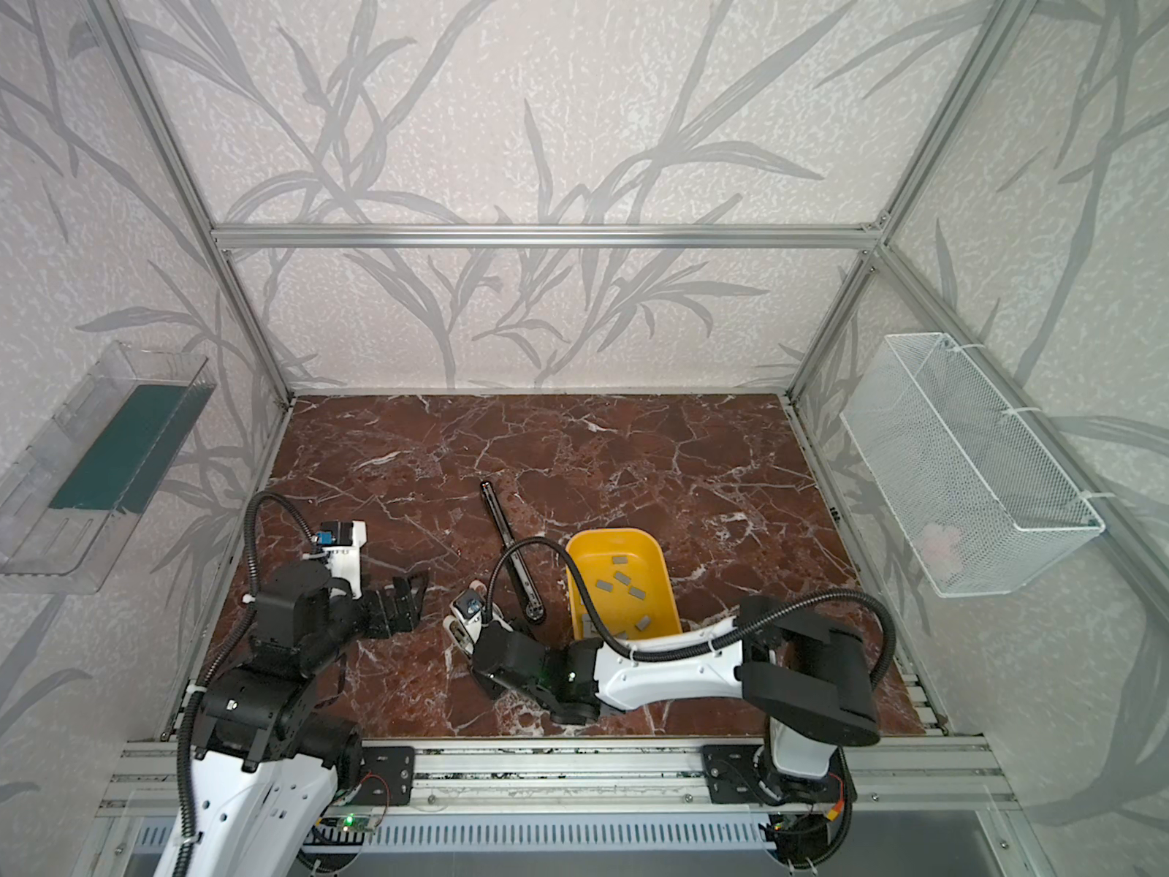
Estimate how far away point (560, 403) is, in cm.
122.3
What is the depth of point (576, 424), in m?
1.183
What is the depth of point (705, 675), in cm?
49.2
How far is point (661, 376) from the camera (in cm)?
126.0
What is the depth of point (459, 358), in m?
1.211
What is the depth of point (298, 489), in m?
1.070
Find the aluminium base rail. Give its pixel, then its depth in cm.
(386, 770), 74.7 cm
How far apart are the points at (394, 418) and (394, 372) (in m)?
0.115
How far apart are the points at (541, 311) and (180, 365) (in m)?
0.663
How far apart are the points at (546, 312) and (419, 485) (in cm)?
44.3
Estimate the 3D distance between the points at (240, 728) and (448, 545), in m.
0.539
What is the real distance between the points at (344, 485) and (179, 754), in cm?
64.6
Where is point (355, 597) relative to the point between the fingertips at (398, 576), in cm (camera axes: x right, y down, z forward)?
-2.8, -0.1, -10.1
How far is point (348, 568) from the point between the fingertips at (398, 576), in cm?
10.7
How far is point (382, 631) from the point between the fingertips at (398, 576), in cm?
10.8
